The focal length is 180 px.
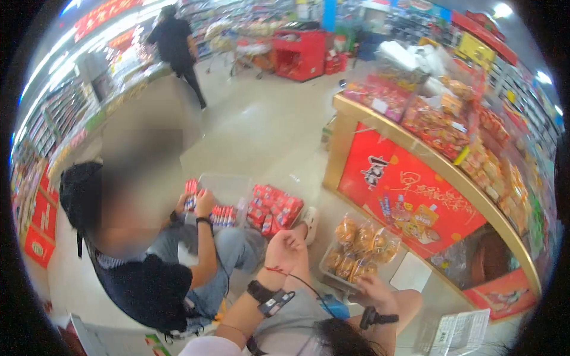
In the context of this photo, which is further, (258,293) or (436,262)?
(436,262)

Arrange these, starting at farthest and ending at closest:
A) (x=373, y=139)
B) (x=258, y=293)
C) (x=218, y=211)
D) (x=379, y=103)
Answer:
(x=218, y=211)
(x=373, y=139)
(x=379, y=103)
(x=258, y=293)

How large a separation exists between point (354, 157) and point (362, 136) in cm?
15.1

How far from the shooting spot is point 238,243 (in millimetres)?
620

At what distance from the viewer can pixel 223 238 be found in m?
0.59

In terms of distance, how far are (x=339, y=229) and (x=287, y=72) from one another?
2.64 m

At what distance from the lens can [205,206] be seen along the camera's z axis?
0.65 m

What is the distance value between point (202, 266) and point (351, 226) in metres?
0.59

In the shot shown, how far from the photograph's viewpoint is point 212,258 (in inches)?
21.92

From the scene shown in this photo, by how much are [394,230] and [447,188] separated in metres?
0.51

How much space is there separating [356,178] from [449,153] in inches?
23.57

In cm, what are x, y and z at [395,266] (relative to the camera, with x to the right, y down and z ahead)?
(72.9, 58.8, 94.5)

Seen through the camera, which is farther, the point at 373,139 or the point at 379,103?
the point at 373,139

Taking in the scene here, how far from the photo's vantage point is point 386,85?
0.79 metres

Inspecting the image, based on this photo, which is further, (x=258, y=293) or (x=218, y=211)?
(x=218, y=211)

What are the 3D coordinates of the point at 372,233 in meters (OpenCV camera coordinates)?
(0.369, 0.235, 0.691)

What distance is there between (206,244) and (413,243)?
1197 millimetres

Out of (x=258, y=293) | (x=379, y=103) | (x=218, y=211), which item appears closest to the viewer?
(x=258, y=293)

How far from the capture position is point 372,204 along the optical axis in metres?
1.04

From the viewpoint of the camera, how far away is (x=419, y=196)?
28.89 inches

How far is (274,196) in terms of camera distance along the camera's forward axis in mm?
1103

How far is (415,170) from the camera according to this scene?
0.68m

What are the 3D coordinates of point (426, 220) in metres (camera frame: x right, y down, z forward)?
(0.775, 0.236, 0.769)
